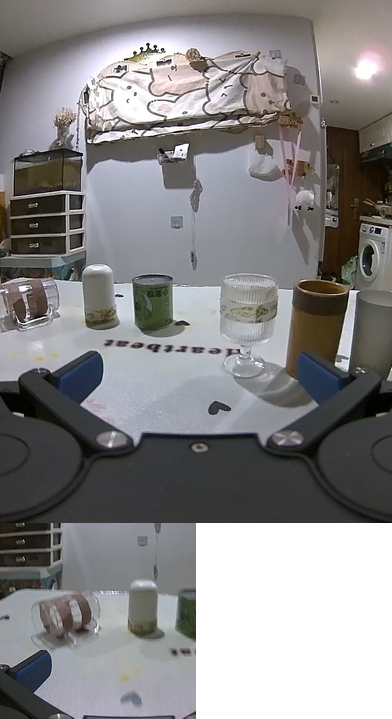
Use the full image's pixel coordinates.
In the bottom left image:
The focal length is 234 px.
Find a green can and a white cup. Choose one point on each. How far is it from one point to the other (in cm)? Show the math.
Green can: at (192, 612), depth ≈ 45.4 cm
White cup: at (142, 606), depth ≈ 47.1 cm
Difference in the image plane ≈ 10.0 cm
Depth difference = 47.1 - 45.4 = 1.7 cm
Distance = √(difference in the image plane² + depth difference²) = √(10.0² + 1.7²) = 10.1 cm
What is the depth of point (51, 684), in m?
0.310
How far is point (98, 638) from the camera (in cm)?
45.5
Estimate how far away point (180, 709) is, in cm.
27.1
